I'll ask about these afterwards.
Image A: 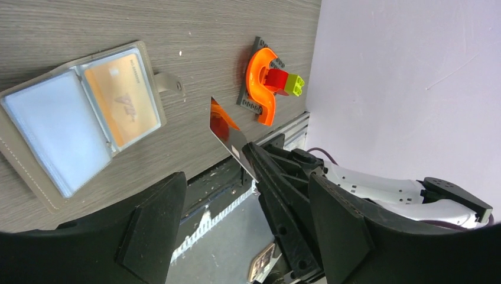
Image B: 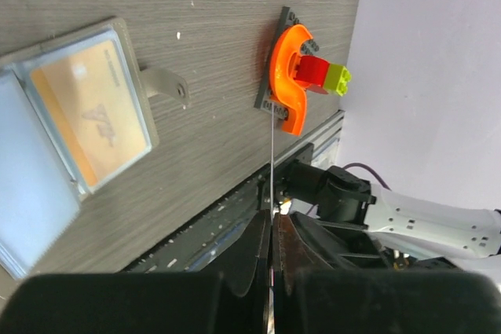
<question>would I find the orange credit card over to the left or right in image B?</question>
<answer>left</answer>
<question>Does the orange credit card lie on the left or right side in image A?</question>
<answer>left</answer>
